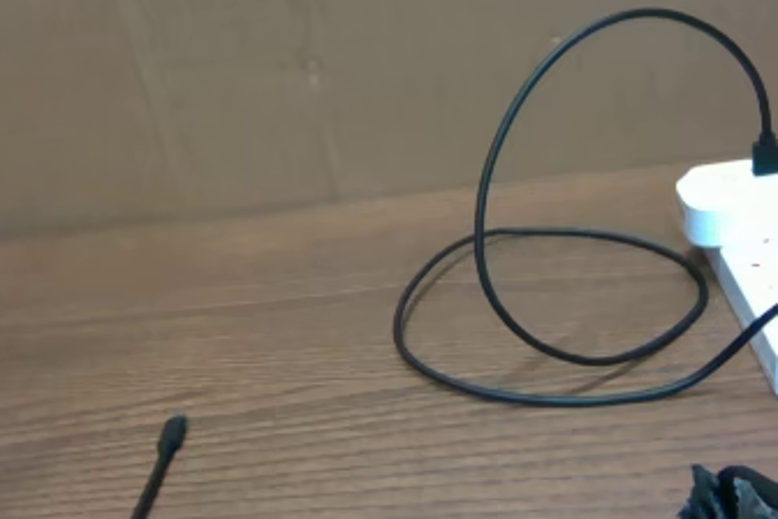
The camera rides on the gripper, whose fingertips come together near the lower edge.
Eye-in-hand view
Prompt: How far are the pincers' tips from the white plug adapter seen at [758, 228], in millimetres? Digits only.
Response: 388

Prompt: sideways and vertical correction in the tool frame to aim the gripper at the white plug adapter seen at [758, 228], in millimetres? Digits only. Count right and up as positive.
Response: 224, -99

